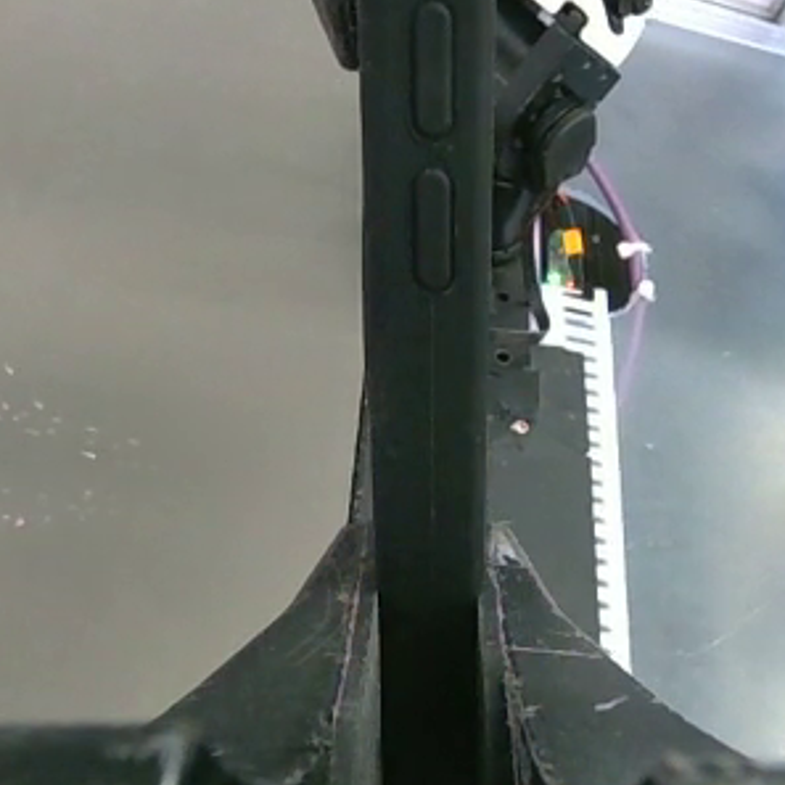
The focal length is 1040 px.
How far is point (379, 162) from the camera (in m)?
0.091
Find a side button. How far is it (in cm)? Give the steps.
Position in the image: (437, 46)
Opposite edges: (433, 1), (433, 136)
Size in pixels = 136 - 1 = 135 px
True size ≈ 1.1 cm
Depth = focal length * true size / size in pixels = 1040 * 1.1 / 135 = 8.5 cm
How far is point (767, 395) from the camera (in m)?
0.566
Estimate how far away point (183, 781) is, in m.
0.038
